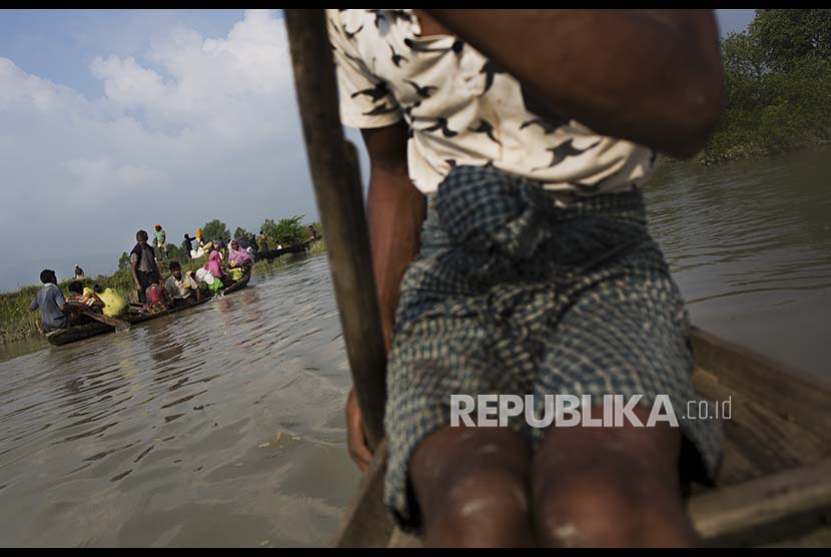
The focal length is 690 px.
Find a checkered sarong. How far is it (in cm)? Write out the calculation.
Position in the image: (532, 314)
Opposite edges: (393, 341), (676, 287)
Size in the image = √((676 - 393)² + (341 - 287)²) = 288 px
Real size ≈ 42.8 cm
Distance from the camera = focal length × real size / size in the image = 690 × 42.8 / 288 = 102.5 cm
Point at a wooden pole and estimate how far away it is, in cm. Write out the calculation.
Position in the image: (339, 211)
Opposite edges: (303, 10), (378, 443)
Size in the image = √((378 - 303)² + (443 - 10)²) = 439 px
Real size ≈ 65.7 cm
Distance from the camera = focal length × real size / size in the image = 690 × 65.7 / 439 = 103.3 cm
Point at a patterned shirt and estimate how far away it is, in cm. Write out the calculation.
Position in the image: (465, 111)
Opposite edges: (332, 48), (639, 183)
Size in the image = √((639 - 332)² + (183 - 48)²) = 335 px
Real size ≈ 52.0 cm
Distance from the camera = focal length × real size / size in the image = 690 × 52.0 / 335 = 107.1 cm
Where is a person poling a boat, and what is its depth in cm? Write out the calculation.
Position in the image: (528, 262)
Opposite edges: (512, 10), (548, 543)
Size in the image = √((548 - 512)² + (543 - 10)²) = 534 px
Real size ≈ 78.0 cm
Distance from the camera = focal length × real size / size in the image = 690 × 78.0 / 534 = 100.8 cm
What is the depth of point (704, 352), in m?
1.344
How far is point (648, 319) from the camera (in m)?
0.979
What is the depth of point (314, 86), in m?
0.950
